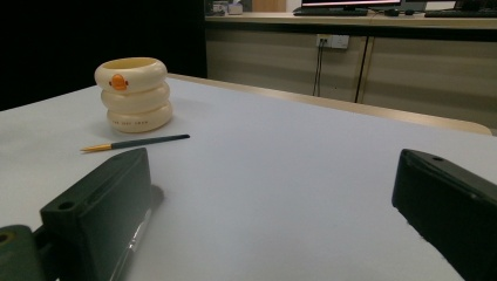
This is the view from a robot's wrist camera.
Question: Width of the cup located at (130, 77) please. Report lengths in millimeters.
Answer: about 95 mm

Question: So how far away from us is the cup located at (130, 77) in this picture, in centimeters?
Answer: about 35.0 cm

